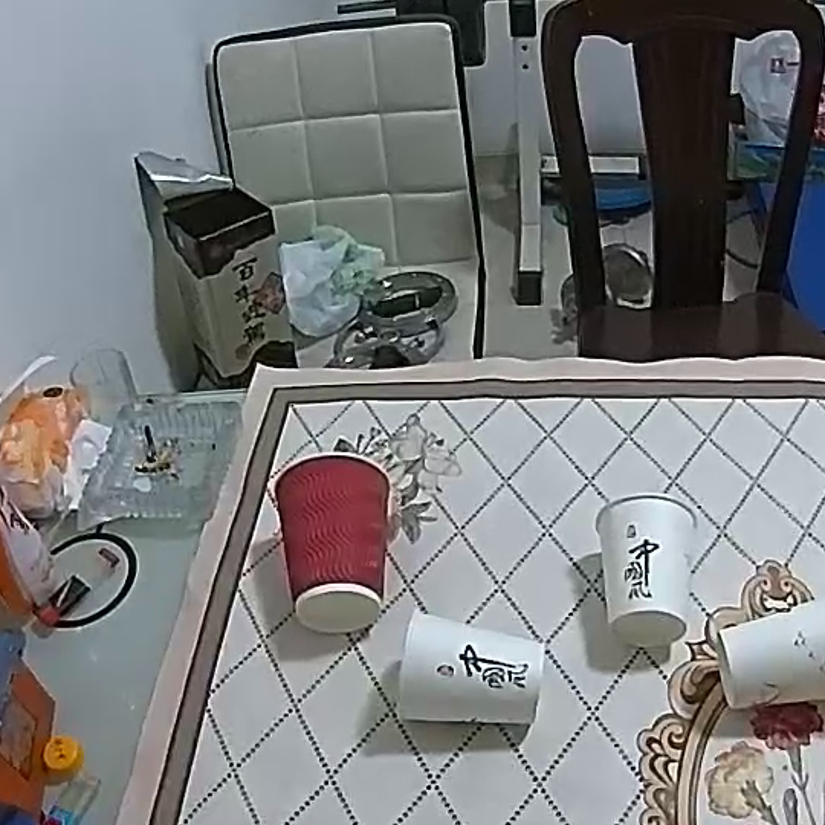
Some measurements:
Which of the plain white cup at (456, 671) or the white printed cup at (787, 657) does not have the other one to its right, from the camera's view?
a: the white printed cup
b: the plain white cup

a

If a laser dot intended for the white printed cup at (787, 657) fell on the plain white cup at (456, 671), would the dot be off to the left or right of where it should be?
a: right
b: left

b

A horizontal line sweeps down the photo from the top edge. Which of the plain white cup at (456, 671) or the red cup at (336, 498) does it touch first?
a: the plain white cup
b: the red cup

b

